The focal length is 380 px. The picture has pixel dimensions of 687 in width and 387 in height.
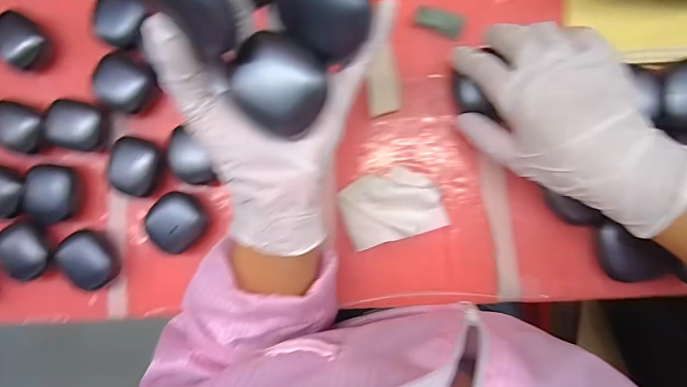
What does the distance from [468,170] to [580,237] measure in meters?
0.11

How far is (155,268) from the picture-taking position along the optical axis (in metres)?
0.37

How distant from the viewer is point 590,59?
23.9cm

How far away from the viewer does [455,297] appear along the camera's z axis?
33.8 centimetres

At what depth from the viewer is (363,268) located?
1.118 feet

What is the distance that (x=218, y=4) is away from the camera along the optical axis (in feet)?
0.60

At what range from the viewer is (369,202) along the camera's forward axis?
338mm

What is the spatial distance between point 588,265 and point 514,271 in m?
0.06

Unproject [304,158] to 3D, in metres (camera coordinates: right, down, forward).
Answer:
(-0.023, -0.020, 0.222)

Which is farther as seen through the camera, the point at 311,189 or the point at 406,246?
the point at 406,246

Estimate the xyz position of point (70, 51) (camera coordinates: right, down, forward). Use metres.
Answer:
(-0.280, -0.146, 0.391)

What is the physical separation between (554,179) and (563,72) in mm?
68

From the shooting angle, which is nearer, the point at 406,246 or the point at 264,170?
the point at 264,170

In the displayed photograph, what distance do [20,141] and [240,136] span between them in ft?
0.96

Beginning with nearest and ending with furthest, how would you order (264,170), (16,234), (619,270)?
1. (264,170)
2. (619,270)
3. (16,234)

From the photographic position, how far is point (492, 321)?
0.26 meters

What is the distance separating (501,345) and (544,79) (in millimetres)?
167

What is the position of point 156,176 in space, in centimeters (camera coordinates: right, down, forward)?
(-17.3, -1.6, 35.2)

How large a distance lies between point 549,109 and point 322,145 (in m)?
0.14

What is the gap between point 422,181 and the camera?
12.98 inches

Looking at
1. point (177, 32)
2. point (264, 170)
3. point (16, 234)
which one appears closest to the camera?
point (177, 32)

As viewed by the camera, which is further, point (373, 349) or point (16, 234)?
point (16, 234)

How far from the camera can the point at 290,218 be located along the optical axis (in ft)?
0.77
